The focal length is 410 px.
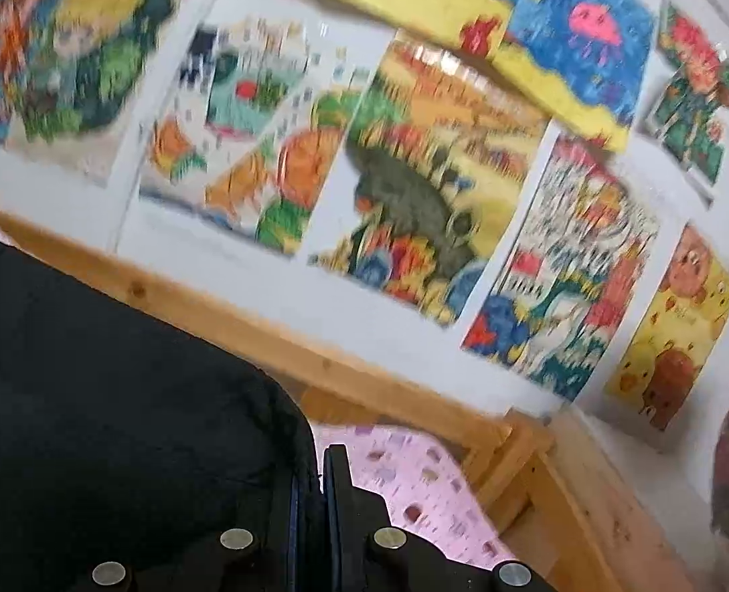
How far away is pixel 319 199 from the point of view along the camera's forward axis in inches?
22.10

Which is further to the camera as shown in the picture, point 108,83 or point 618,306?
point 618,306

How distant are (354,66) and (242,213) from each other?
0.262 meters

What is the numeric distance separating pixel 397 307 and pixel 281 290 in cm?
16.8

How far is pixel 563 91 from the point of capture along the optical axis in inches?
20.74

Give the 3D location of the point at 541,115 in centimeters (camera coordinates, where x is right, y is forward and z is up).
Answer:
(26.9, 54.1, 27.4)

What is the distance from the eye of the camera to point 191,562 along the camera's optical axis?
0.059 m

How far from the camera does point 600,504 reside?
428 millimetres

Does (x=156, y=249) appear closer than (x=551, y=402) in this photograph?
Yes

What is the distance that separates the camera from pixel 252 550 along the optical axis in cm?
6.4

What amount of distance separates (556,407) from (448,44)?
0.599m

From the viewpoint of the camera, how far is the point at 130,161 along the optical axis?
0.529 m

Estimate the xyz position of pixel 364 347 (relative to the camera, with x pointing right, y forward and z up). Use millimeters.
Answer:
(0, 614, -76)

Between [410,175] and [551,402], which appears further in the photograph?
[551,402]

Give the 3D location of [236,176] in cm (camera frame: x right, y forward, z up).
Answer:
(-17.2, 54.6, 17.1)

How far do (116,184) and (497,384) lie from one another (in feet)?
2.203

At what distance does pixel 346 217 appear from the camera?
1.868 ft

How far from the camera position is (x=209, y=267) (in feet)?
1.886

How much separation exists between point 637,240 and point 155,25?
82.8 cm

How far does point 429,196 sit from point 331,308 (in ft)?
0.694

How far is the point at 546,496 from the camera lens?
504 millimetres
